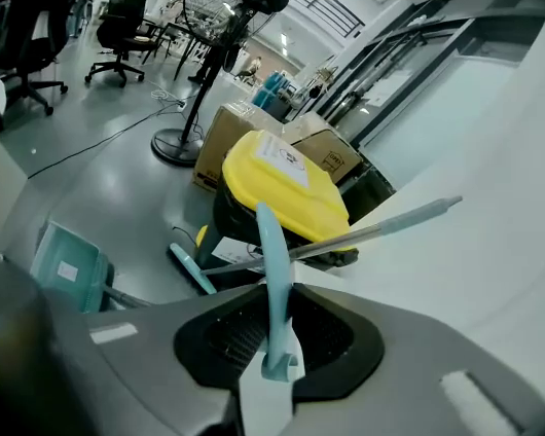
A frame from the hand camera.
camera range to the teal broom at (x=191, y=266): 52.9 cm.
Distance (pixel (x=255, y=118), the teal broom at (x=191, y=266)): 76.6 cm.
distant one of pixel (x=353, y=123), pixel (x=235, y=186): Pixel (x=353, y=123).
which nearer pixel (x=181, y=225) or pixel (x=223, y=264): Pixel (x=223, y=264).
pixel (x=181, y=175) → pixel (x=235, y=186) length: 80.3 cm.
lens-to-pixel (x=181, y=175) distance: 86.4 cm.
